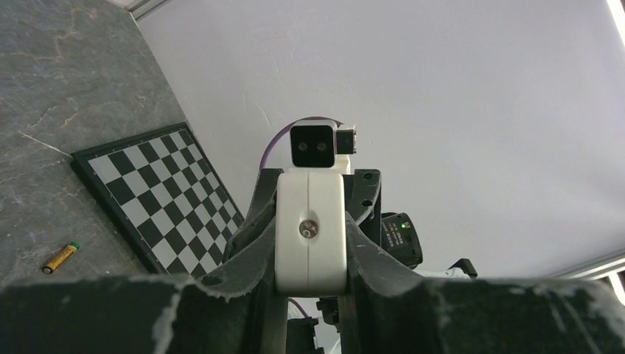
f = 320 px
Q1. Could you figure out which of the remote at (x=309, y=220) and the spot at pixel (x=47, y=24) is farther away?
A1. The spot at pixel (x=47, y=24)

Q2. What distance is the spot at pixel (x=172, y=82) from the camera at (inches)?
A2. 31 in

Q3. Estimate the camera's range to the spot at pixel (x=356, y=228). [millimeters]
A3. 116 mm

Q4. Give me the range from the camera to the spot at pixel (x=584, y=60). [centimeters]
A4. 67 cm

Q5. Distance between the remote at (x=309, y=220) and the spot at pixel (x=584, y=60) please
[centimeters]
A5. 85 cm

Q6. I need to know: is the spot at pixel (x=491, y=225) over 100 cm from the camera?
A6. No

